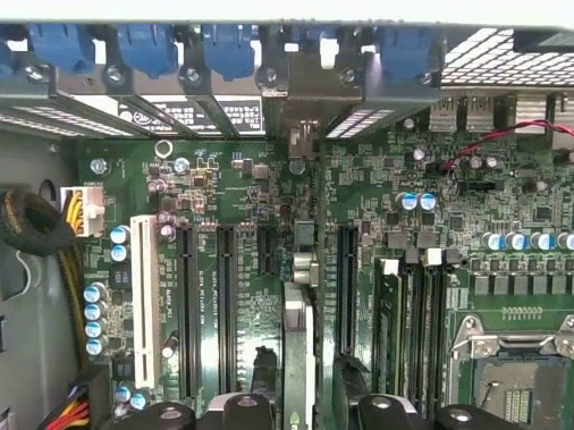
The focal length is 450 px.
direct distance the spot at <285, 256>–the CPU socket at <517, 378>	14.2 cm.
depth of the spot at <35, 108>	13.5 cm.
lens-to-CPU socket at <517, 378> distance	23.7 cm.
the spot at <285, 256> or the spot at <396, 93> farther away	The spot at <285, 256>.
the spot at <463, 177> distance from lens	23.0 cm.
